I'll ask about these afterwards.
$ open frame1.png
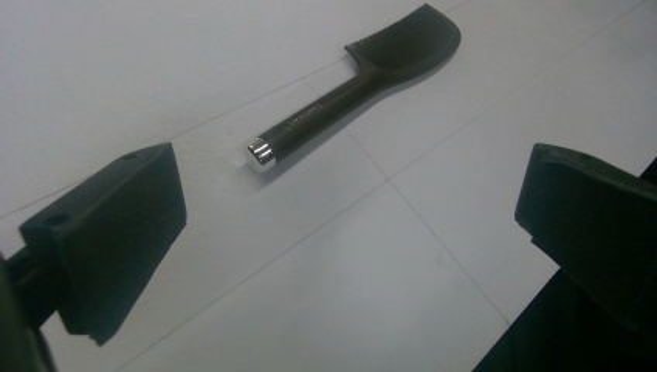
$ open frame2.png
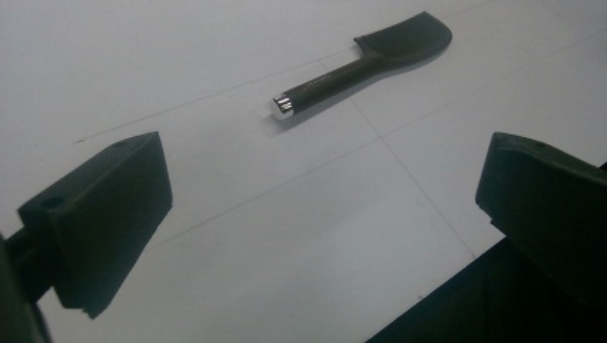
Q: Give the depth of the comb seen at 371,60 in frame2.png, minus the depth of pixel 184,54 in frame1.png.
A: 44 mm
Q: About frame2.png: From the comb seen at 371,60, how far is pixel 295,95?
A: 84 mm
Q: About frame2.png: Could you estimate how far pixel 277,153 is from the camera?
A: 227 mm
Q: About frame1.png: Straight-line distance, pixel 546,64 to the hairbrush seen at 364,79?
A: 179 mm
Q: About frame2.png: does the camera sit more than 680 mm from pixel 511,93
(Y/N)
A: N
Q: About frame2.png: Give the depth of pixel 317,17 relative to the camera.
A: 303 mm
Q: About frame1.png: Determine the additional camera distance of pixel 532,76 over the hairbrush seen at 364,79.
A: 53 mm
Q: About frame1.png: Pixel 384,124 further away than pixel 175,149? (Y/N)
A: Y
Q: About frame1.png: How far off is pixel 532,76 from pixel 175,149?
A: 280 mm
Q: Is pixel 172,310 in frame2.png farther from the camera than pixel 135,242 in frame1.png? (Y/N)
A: Y
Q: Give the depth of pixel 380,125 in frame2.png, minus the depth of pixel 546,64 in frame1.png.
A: -38 mm
